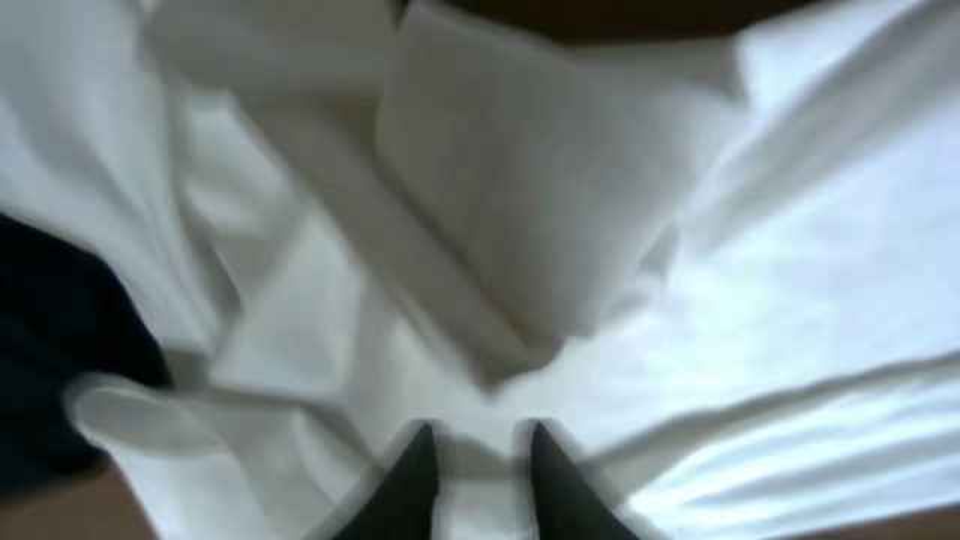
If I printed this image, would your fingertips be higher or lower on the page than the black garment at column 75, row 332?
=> lower
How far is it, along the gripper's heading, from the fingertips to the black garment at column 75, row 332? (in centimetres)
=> 4.8 centimeters
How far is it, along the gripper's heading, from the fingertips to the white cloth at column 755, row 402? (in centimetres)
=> 9.4 centimeters
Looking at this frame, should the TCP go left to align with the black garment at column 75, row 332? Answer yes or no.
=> yes
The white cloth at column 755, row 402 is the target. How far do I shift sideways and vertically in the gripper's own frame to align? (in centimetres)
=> right by 12.0 centimeters, then down by 7.3 centimeters
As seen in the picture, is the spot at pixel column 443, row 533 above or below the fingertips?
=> below
